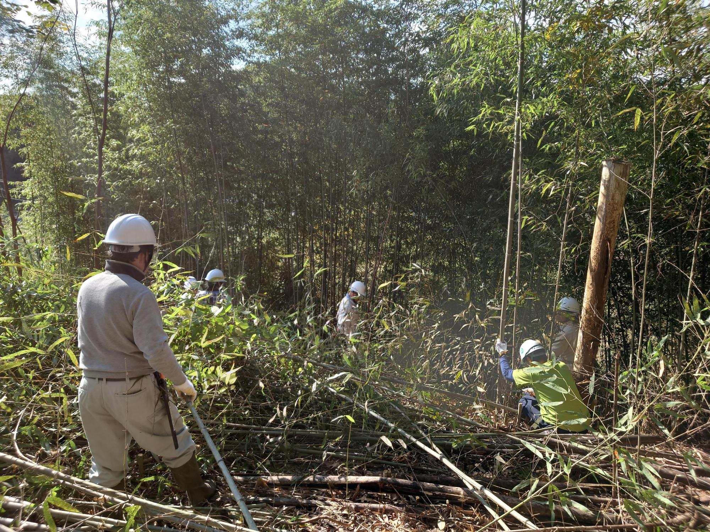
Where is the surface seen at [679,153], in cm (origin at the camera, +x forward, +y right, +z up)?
(271, 197, 69)

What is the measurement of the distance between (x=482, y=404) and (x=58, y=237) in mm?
7673

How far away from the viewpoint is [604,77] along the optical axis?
2844 mm

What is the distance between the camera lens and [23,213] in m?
7.78

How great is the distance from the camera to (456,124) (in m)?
4.58

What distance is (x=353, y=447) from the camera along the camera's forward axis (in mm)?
2406

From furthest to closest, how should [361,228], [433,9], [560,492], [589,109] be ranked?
[361,228] > [433,9] > [589,109] > [560,492]

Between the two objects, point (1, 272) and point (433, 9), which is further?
point (433, 9)

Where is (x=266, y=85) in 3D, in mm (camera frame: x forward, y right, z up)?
(5824, -1157, 2367)

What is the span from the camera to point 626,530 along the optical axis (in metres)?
1.78

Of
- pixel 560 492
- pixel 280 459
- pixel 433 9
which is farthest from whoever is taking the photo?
pixel 433 9

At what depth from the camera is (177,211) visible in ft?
24.3

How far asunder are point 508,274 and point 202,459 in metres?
2.13

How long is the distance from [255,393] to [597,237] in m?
2.19

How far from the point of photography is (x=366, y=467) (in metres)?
2.29

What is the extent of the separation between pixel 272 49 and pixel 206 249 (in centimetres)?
316

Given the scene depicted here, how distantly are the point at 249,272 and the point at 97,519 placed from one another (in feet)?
17.5

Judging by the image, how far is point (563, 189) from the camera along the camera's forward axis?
311 cm

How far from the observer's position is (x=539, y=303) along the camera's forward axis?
4027 millimetres

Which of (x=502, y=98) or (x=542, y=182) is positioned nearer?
(x=542, y=182)

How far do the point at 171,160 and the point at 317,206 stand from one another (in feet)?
7.23

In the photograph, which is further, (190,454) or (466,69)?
(466,69)

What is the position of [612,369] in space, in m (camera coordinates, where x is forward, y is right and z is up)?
(3.47, 2.01, -0.81)
